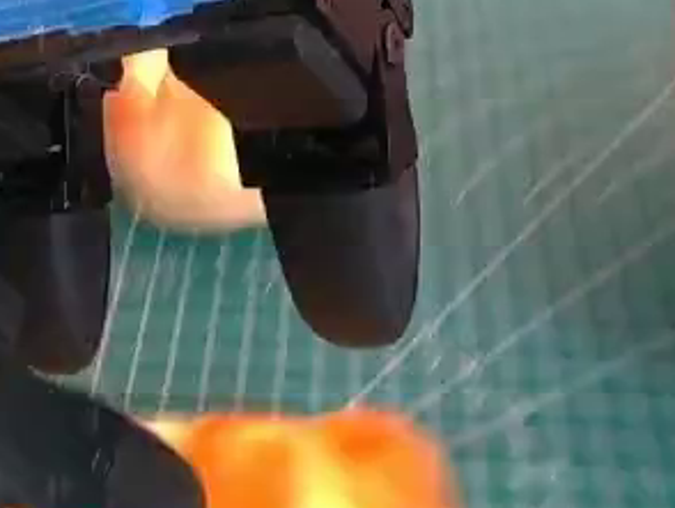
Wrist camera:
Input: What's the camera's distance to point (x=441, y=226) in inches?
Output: 10.7 inches.
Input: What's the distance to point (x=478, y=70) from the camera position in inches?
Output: 12.6 inches.
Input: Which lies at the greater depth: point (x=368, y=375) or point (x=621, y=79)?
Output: Point (x=621, y=79).
